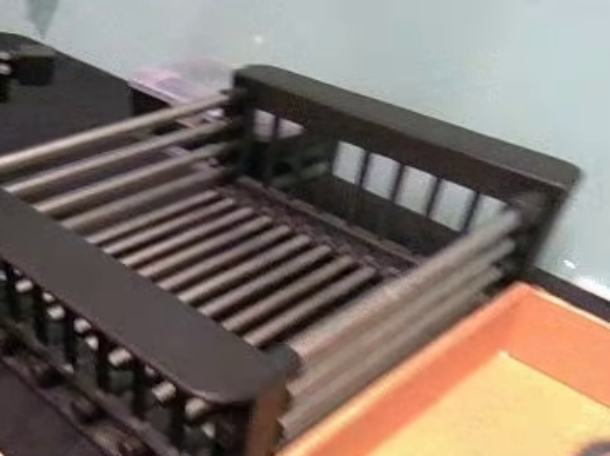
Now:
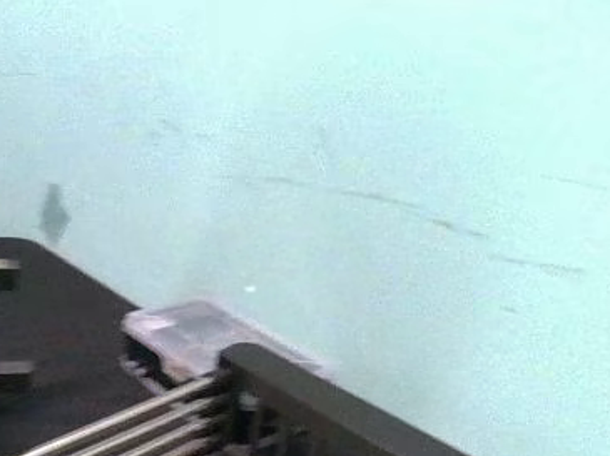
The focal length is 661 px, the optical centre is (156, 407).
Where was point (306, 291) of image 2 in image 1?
[316, 26]
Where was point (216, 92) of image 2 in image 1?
out of view
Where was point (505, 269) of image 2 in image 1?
out of view
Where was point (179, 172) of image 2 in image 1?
out of view
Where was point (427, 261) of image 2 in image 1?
out of view
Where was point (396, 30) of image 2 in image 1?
out of view
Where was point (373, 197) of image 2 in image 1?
out of view
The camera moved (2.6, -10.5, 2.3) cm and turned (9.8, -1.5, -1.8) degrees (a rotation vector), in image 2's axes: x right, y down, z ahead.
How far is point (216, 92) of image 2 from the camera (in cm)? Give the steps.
Same point in image 1: out of view, so can't triangulate
Depth by eye ~ 51.8 cm
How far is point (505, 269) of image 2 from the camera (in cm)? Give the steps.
Same point in image 1: out of view, so can't triangulate
Depth by eye ~ 37.0 cm
